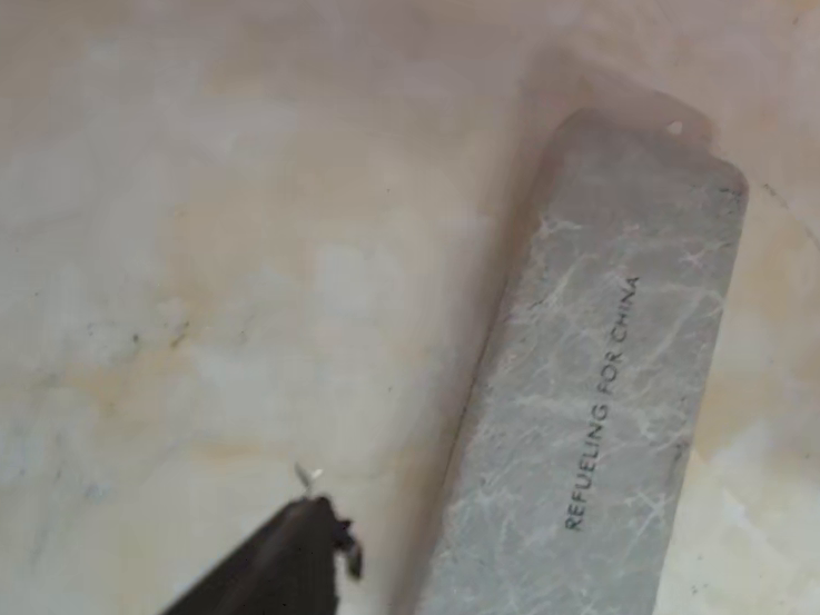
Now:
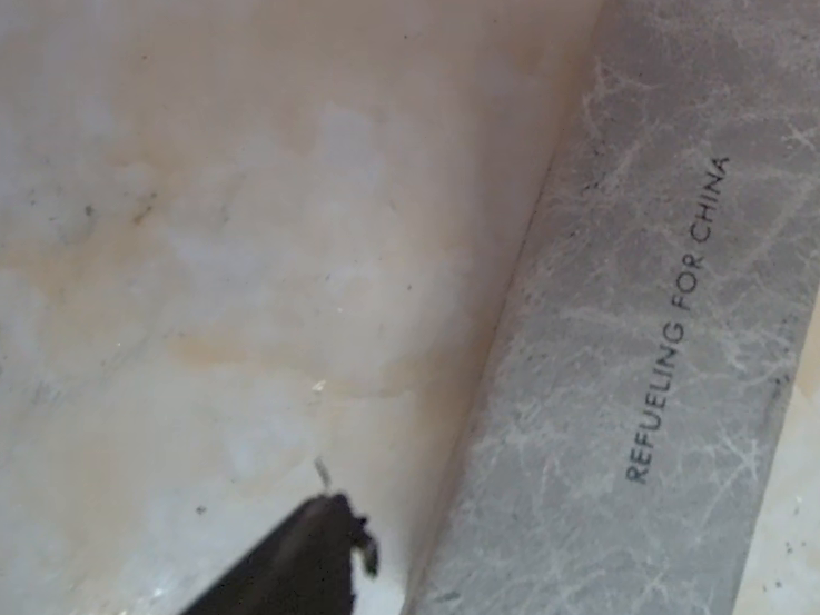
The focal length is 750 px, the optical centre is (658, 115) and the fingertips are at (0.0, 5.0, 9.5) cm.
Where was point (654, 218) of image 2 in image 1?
[584, 325]
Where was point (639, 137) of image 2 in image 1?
[572, 264]
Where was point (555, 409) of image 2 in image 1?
[511, 476]
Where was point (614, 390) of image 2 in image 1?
[556, 459]
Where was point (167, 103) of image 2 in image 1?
[199, 250]
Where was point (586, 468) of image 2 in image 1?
[535, 521]
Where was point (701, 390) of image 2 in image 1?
[621, 456]
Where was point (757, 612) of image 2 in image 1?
out of view
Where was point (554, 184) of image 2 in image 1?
[508, 302]
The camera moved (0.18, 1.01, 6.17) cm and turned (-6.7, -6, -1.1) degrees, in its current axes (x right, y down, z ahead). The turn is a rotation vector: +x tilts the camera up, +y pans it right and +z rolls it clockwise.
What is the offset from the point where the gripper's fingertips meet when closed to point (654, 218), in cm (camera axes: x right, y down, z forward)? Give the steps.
Match in image 1: (584, 325)
Lens distortion: small, but non-square pixels can throw off triangulation
Depth ≈ 16.1 cm
Right of the camera = (x - centre x) · depth / focal length = (654 - 658) · 16.1 / 750 = -0.1 cm
Down from the camera = (y - centre y) · depth / focal length = (218 - 115) · 16.1 / 750 = 2.2 cm
Offset = (right, down, depth) - fingertips = (-0.1, 2.2, 16.1) - (0.0, 5.0, 9.5) = (-0.1, -2.8, 6.6) cm
Between the fingers? no
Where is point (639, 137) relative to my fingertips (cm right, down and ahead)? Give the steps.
Match in image 1: (572, 264)
Lens distortion: small, but non-square pixels can throw off triangulation
Depth ≈ 16.2 cm
Right of the camera = (x - centre x) · depth / focal length = (639 - 658) · 16.2 / 750 = -0.4 cm
Down from the camera = (y - centre y) · depth / focal length = (137 - 115) · 16.2 / 750 = 0.5 cm
Offset = (right, down, depth) - fingertips = (-0.4, 0.5, 16.2) - (0.0, 5.0, 9.5) = (-0.4, -4.5, 6.7) cm
Between the fingers? no
